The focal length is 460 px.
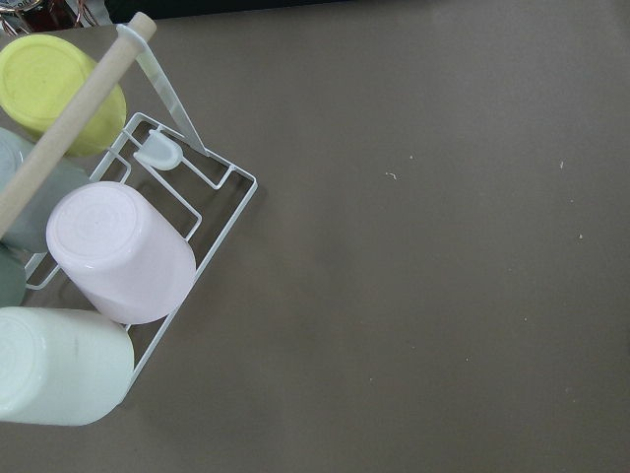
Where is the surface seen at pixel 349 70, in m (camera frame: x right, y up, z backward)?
(0.034, 0.168, -0.457)

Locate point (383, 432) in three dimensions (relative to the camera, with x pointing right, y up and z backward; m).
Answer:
(0.058, -0.163, -0.388)

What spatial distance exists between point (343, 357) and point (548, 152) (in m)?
0.280

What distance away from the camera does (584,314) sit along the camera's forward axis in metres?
0.413

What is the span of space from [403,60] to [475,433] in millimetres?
355

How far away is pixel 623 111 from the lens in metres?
0.456

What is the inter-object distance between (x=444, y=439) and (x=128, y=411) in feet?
0.880

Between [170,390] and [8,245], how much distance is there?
0.170 m

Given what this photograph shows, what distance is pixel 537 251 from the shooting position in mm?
424

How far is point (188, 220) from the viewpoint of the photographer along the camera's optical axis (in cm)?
41.9

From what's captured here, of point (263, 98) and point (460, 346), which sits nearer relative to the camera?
point (460, 346)

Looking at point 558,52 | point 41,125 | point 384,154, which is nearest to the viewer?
point 41,125

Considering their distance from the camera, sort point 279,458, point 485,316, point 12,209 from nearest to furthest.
point 12,209
point 279,458
point 485,316

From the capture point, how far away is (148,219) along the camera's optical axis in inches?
10.32

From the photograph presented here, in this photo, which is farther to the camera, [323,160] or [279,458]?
[323,160]

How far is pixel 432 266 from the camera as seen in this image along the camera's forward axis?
0.418m

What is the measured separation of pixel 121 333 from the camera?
1.033 ft

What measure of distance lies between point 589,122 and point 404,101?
0.607 feet

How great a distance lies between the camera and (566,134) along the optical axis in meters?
0.449

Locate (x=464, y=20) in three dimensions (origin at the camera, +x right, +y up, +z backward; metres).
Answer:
(0.153, 0.226, -0.472)

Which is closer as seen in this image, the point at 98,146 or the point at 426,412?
the point at 98,146

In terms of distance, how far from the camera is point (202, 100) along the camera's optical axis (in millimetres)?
446

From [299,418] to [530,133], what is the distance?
34.5 centimetres
